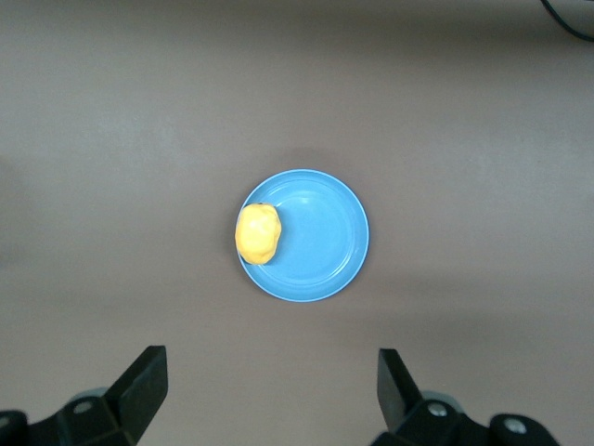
1. In the left-right direction, how far is the plate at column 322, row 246 from the fingers?
a: 50mm to the right
b: 50mm to the left
a
2. Given the gripper's current pointing direction, how far ahead of the fingertips is the plate?
a: 274mm
b: 387mm
b
